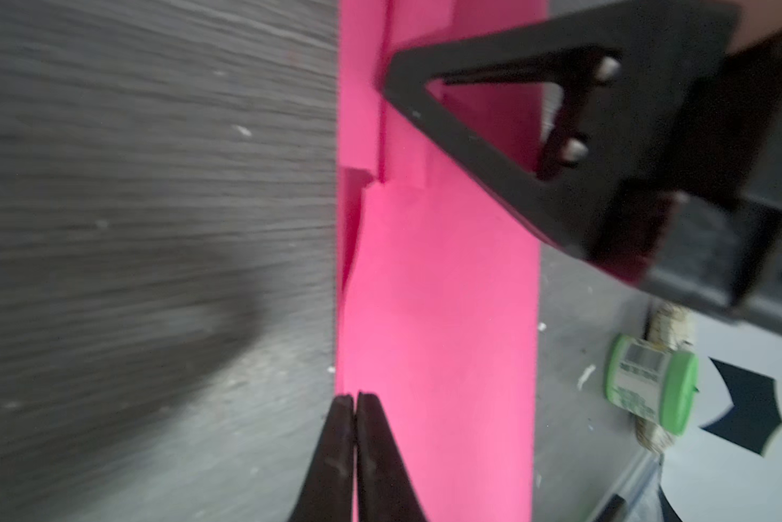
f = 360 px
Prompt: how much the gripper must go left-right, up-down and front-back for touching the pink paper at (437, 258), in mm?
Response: right 33; up 14; forward 50

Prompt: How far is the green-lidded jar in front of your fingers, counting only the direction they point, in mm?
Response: 158

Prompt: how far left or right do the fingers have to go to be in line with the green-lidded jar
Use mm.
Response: right 265

